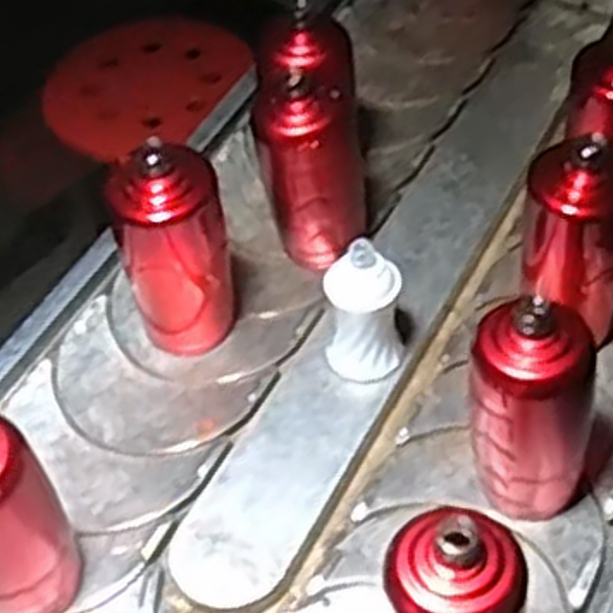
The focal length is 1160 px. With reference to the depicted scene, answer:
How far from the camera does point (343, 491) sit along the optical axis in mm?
860

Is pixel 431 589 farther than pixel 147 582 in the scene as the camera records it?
No

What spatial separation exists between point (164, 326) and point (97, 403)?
0.268 feet

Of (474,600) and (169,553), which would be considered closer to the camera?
(474,600)

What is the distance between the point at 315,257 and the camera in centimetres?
101.9

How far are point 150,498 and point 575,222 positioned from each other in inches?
14.71

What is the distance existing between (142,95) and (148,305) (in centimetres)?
77.8

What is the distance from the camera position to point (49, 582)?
2.613 feet

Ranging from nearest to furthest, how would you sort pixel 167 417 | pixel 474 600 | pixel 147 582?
pixel 474 600 < pixel 147 582 < pixel 167 417

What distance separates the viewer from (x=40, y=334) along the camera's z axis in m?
0.983

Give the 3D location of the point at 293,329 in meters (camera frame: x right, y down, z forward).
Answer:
(-0.011, 0.020, 0.984)

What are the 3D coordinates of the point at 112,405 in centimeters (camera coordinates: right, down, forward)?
(-15.5, 7.9, 94.0)

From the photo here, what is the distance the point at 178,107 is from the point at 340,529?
0.949 m

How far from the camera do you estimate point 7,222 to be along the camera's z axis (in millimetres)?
2117

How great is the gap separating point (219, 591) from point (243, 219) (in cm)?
37.7

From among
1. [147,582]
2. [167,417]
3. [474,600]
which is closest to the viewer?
[474,600]

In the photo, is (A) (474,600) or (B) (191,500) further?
(B) (191,500)

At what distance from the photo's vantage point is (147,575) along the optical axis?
2.714 ft

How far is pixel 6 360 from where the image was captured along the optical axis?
972 mm

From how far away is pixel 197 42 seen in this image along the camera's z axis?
5.682 feet

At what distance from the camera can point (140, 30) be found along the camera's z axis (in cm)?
175.6

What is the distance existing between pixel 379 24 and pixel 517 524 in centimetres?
65.2

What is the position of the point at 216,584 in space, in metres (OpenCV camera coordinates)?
(-0.063, 0.194, 0.816)
